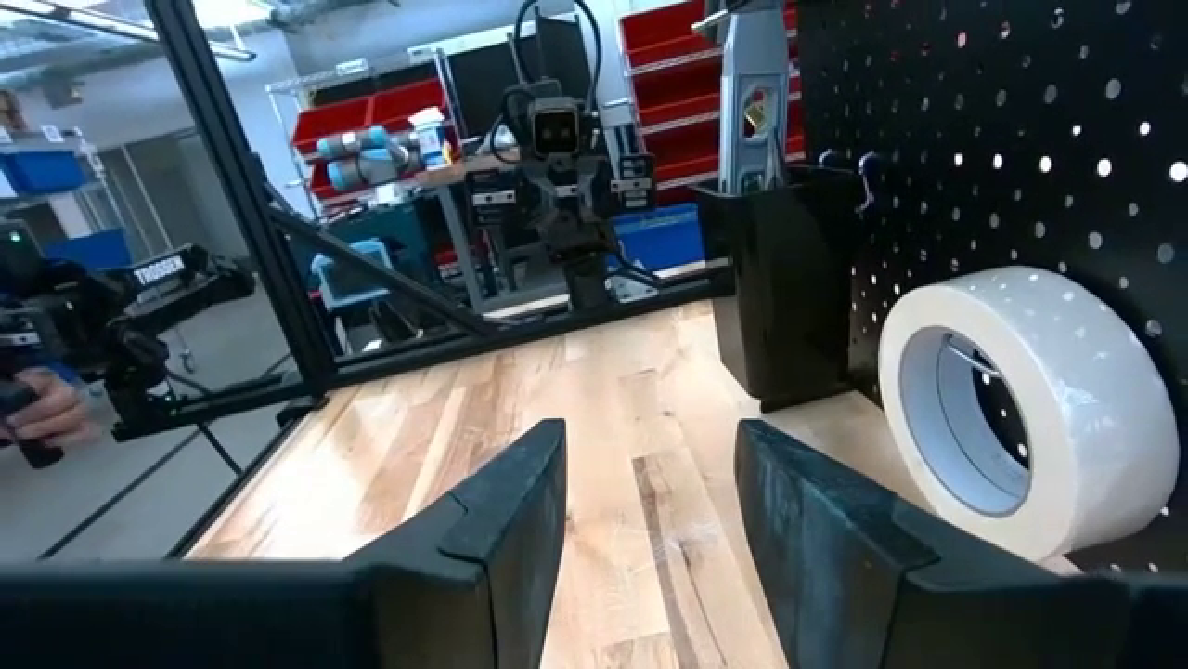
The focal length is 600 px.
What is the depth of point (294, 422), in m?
0.69
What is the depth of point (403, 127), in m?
3.05
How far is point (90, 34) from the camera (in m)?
4.31
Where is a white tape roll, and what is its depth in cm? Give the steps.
Location: (1016, 314)
Endpoints: (991, 269), (1066, 551)
Size in pixels = sqrt((1066 - 991)^2 + (551 - 269)^2) = 292 px
Actual size ≈ 10.6 cm
Depth = focal length * actual size / size in pixels = 600 * 10.6 / 292 = 21.8 cm
